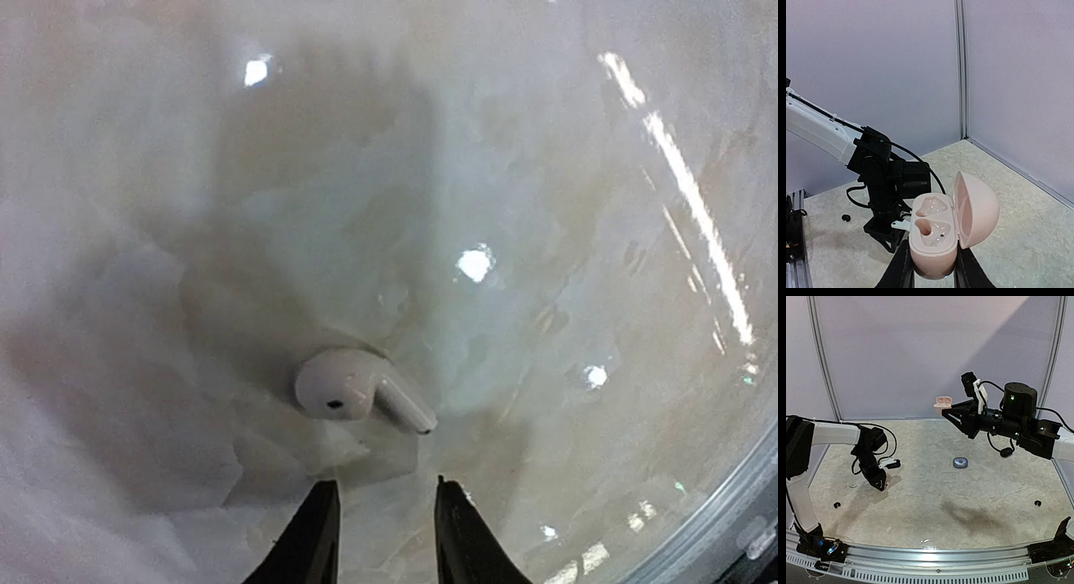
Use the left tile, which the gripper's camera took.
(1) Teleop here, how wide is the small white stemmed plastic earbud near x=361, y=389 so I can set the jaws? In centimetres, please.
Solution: 1.4 cm.
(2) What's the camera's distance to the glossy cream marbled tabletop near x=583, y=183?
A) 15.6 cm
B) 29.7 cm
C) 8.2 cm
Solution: C
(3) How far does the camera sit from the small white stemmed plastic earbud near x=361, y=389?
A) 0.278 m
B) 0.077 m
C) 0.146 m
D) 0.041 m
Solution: B
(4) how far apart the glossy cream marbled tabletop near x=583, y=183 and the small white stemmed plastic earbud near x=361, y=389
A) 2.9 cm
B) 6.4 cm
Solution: B
